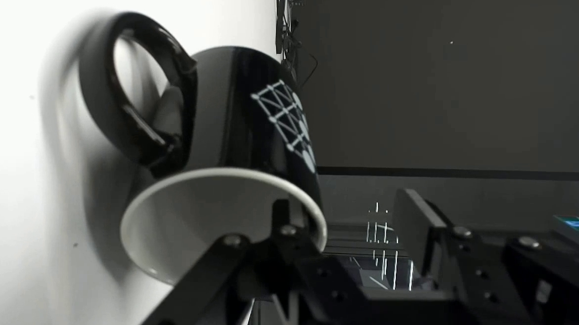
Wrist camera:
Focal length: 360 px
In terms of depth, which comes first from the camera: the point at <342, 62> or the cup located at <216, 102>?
the cup located at <216, 102>
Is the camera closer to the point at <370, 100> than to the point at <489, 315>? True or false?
false
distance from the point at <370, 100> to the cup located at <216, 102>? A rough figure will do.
1.2 m
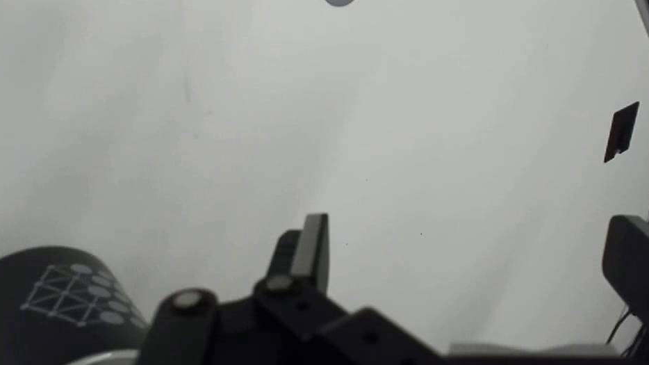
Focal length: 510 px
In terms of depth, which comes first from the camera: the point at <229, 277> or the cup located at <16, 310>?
the cup located at <16, 310>
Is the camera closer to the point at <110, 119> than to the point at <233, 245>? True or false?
true
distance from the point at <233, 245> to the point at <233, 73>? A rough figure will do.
0.1 m
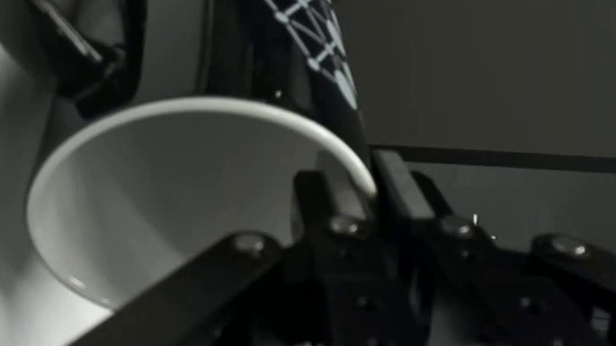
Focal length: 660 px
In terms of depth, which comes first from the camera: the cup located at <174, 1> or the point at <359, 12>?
the cup located at <174, 1>
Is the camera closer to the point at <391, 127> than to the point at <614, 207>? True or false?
true
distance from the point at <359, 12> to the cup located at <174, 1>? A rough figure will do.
1.2 m
